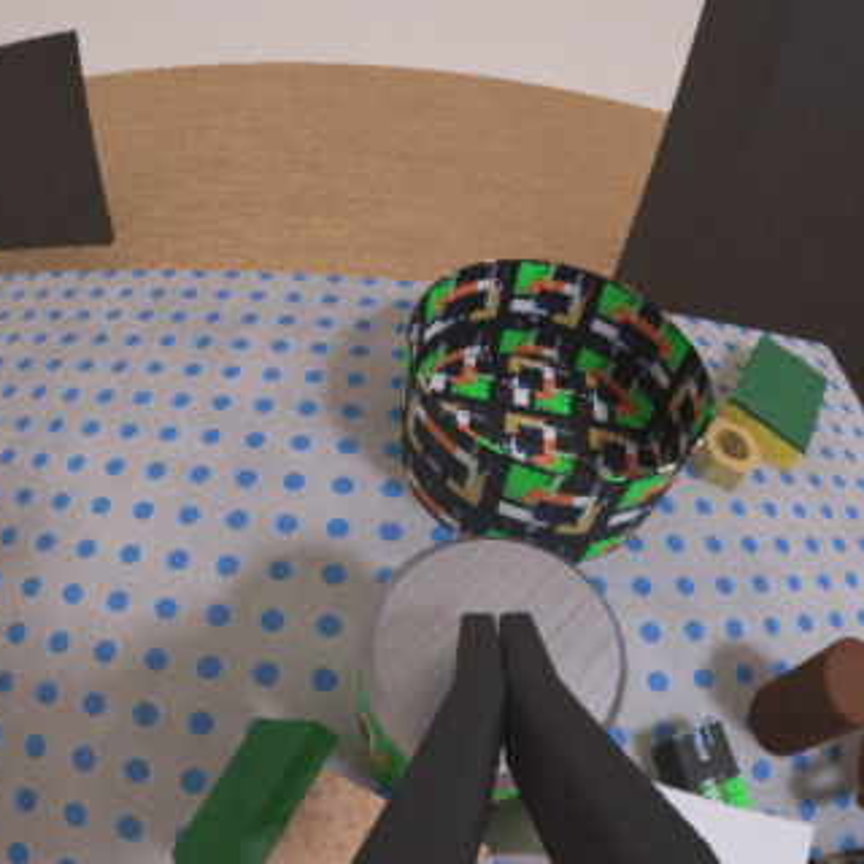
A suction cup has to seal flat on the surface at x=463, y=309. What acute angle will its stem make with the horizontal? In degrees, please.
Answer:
0 deg
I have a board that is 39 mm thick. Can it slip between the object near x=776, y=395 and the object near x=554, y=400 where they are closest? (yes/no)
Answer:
yes
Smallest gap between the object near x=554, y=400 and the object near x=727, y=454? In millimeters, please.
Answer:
28 mm
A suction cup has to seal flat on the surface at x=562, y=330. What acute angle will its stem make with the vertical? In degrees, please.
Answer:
89 deg
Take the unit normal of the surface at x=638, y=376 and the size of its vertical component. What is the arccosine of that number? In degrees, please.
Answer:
89 deg
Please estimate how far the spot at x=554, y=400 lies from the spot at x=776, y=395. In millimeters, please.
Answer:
159 mm
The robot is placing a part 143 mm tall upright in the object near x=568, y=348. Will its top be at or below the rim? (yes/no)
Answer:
no
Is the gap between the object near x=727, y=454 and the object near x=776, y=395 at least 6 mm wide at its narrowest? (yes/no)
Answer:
yes
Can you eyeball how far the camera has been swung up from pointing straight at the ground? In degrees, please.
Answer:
41 deg
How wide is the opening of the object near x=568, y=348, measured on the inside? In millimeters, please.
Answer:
153 mm
